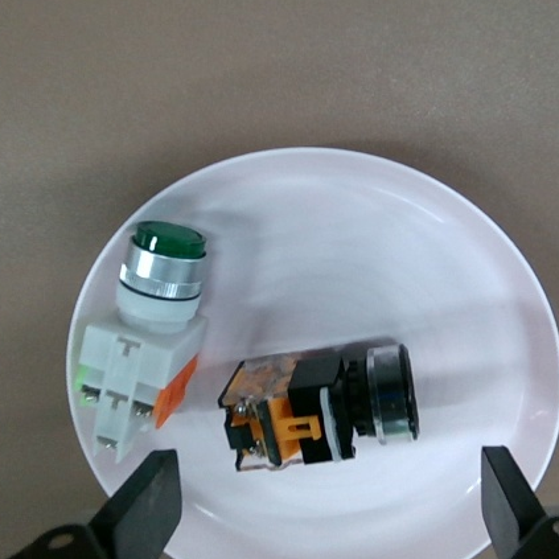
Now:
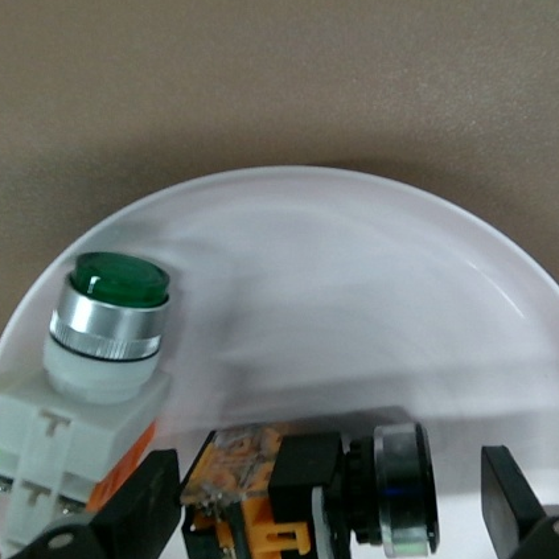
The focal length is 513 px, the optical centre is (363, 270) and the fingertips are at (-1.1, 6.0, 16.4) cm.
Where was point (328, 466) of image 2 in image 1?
[332, 374]
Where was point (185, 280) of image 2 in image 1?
[217, 242]
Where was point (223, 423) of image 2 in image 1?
[251, 354]
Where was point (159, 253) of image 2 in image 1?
[197, 221]
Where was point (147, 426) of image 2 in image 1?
[193, 355]
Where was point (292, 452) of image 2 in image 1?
[305, 368]
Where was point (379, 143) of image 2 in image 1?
[363, 128]
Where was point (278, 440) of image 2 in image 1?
[293, 363]
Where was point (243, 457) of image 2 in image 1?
[267, 375]
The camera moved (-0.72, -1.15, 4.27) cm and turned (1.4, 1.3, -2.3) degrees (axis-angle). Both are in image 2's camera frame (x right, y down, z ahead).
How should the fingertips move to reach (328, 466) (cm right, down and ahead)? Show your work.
In image 1: (332, 374)
Lens distortion: small
Without the rotation = (332, 374) rotated by (-1.4, -1.3, 2.3) degrees = (316, 386)
Shift in y = 386 − 466 = -80 px
Pixels from centre = 386 − 270 = 116 px
Depth = (focal length × move down − pixels from centre × move ahead) ÷ shift = (513 × (-1.15) − 116 × 4.27) ÷ (-80) = (-589.95 − 495.32) ÷ (-80) = -1085.27 ÷ (-80) = 13.6 cm
Right of the camera = (x − centre x) × depth ÷ focal length = (328 − 363) × 13.6 ÷ 513 = -0.9 cm
Down from the camera = (y − centre y) × depth ÷ focal length = (466 − 270) × 13.6 ÷ 513 = 5.2 cm
From the fingertips = (right, down, depth) − fingertips = (-0.9, 5.2, 13.6) − (-1.1, 6.0, 16.4) = (0.2, -0.8, -2.8) cm
Between the fingers? maybe
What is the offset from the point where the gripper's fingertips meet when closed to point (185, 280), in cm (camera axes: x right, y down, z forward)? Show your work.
In image 1: (217, 242)
Lens distortion: small
Without the rotation = (217, 242) rotated by (-1.4, -1.3, 2.3) degrees = (206, 248)
Shift in y = 248 − 280 = -32 px
Pixels from centre = 248 − 270 = -22 px
Depth = (focal length × move down − pixels from centre × move ahead) ÷ shift = (513 × (-1.15) − (-22) × 4.27) ÷ (-32) = (-589.95 − (-93.94)) ÷ (-32) = -496.01 ÷ (-32) = 15.5 cm
Right of the camera = (x − centre x) × depth ÷ focal length = (185 − 363) × 15.5 ÷ 513 = -5.4 cm
Down from the camera = (y − centre y) × depth ÷ focal length = (280 − 270) × 15.5 ÷ 513 = 0.3 cm
From the fingertips = (right, down, depth) − fingertips = (-5.4, 0.3, 15.5) − (-1.1, 6.0, 16.4) = (-4.3, -5.7, -0.9) cm
Between the fingers? no
